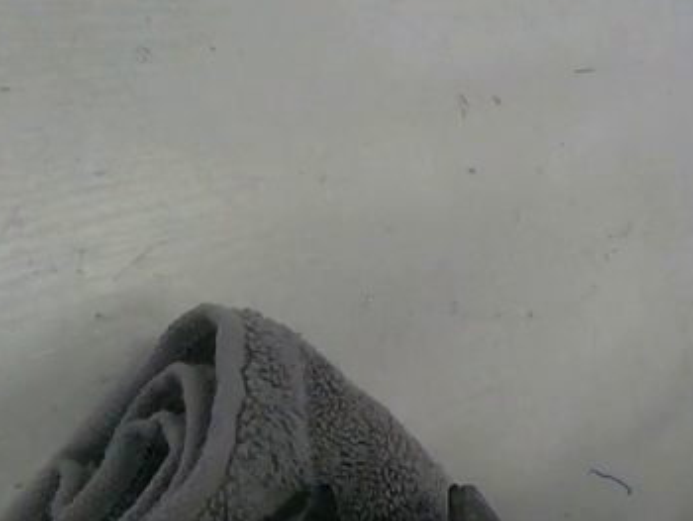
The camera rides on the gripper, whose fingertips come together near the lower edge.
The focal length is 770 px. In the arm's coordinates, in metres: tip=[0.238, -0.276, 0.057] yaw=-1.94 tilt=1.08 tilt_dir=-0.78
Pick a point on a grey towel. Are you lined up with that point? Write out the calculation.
Grey towel: pixel (234, 418)
Going straight down, the gripper lands at: (392, 498)
Error right in the picture ~ -0.031 m
Error up in the picture ~ 0.015 m
Picture right, in the arm's axes = (cos(yaw), sin(yaw)) = (cos(-1.94), sin(-1.94)) = (-0.361, -0.933)
Picture up, in the arm's axes = (-sin(yaw), cos(yaw)) = (0.933, -0.361)
Move = error right * picture right + error up * picture up = -0.031 * (-0.361, -0.933) + 0.015 * (0.933, -0.361) = (0.025, 0.024) m
New position = tip + move = (0.238, -0.276) + (0.025, 0.024) = (0.263, -0.252) m
Distance to move = sqrt(0.025**2 + 0.024**2) = 0.035 m
Lined up (within 0.02 m)? 0.035 >= 0.02, so no
